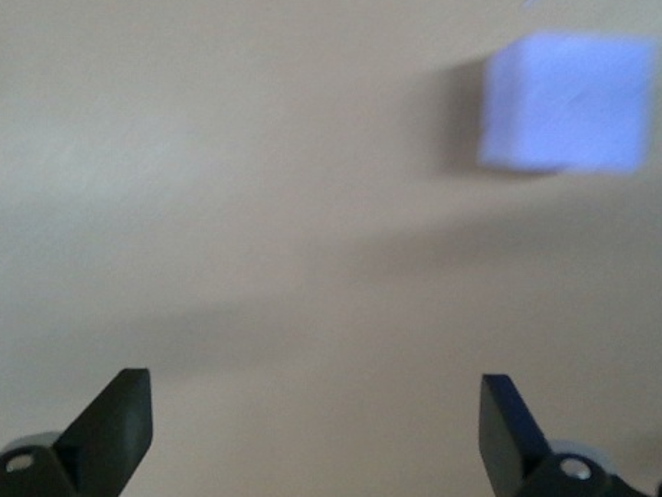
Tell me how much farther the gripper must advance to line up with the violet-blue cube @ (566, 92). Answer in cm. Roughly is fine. 10 centimeters
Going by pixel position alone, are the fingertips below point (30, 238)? yes
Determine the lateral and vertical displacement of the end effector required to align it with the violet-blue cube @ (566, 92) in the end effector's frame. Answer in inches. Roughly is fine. right: 4 inches and up: 4 inches
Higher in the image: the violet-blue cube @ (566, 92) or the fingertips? the violet-blue cube @ (566, 92)
